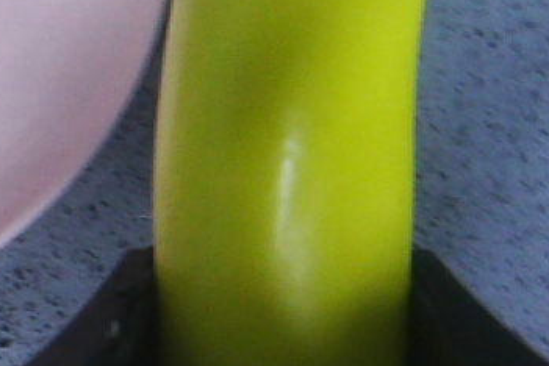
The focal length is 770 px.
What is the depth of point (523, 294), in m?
0.216
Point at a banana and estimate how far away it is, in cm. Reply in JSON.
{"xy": [285, 129], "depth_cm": 9.8}
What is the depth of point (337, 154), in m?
0.098
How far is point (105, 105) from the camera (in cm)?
19.4
